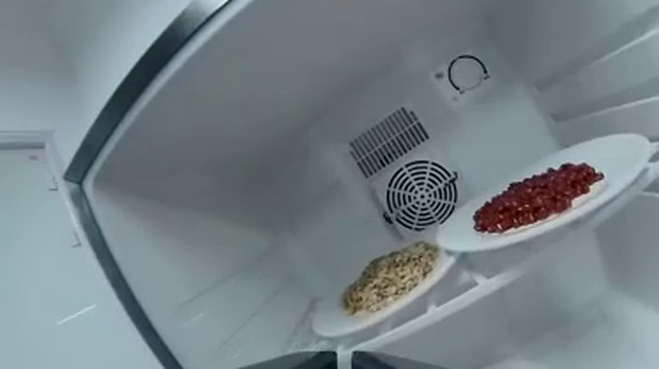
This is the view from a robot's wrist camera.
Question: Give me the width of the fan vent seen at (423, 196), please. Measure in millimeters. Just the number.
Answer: 82

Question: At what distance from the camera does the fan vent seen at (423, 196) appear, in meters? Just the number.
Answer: 0.30

